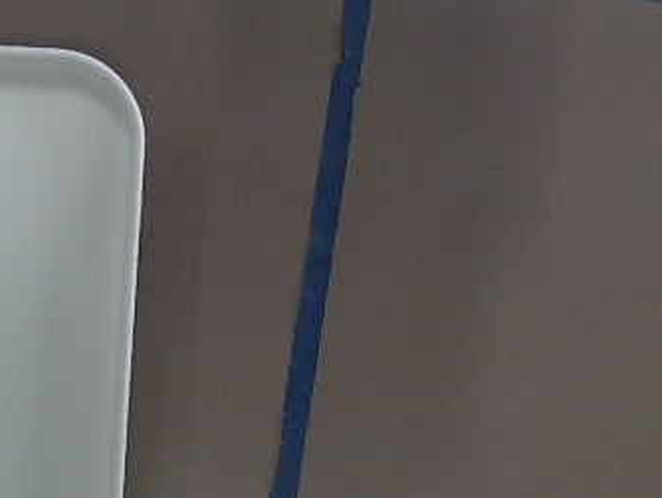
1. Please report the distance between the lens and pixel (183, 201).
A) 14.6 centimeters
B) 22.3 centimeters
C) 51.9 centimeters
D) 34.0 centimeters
D
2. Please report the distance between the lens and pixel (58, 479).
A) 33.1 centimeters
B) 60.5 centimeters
A
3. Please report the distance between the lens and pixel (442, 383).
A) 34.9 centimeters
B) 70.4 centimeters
A
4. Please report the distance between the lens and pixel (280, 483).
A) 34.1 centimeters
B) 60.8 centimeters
A
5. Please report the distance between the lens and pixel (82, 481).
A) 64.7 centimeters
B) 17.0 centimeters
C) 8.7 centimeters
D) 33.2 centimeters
D
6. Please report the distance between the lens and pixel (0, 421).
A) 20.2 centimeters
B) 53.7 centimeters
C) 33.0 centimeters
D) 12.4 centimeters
C
